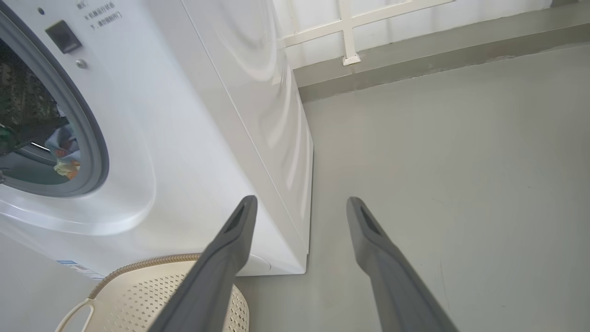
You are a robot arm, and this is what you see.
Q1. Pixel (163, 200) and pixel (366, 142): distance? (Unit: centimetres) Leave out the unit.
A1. 53.4

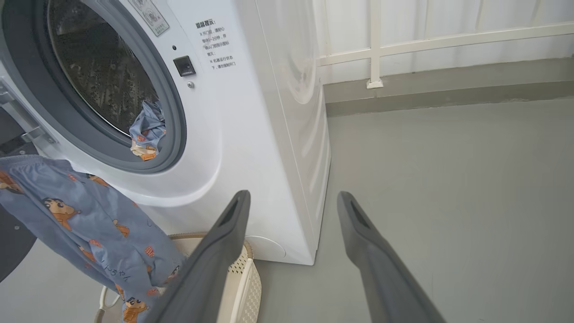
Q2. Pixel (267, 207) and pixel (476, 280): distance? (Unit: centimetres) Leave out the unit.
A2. 40.0

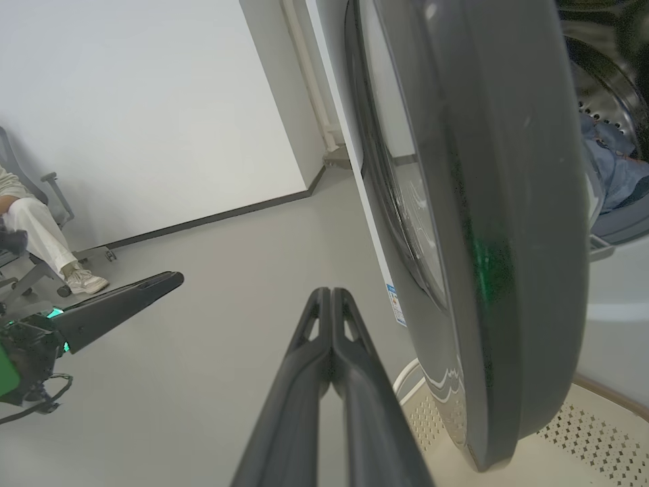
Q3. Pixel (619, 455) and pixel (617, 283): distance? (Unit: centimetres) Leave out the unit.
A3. 21.2

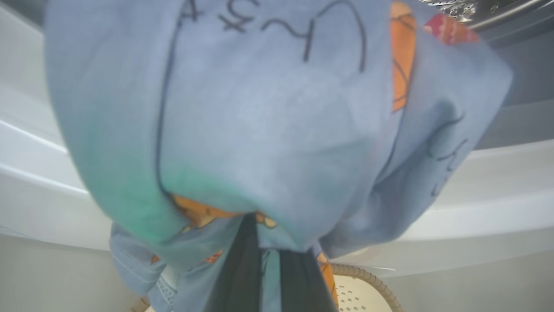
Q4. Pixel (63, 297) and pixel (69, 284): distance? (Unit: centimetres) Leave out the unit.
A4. 1.5

